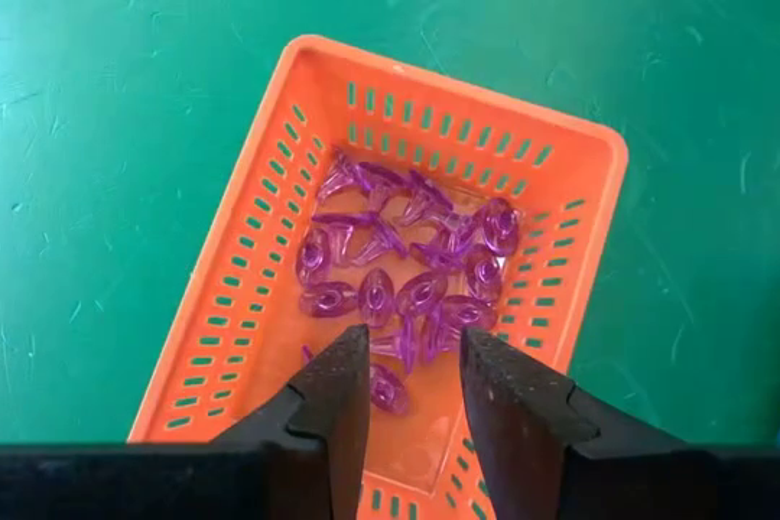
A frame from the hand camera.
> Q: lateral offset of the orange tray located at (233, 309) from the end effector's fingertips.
5.9 cm to the left, approximately.
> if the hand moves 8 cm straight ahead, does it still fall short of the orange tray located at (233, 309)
no
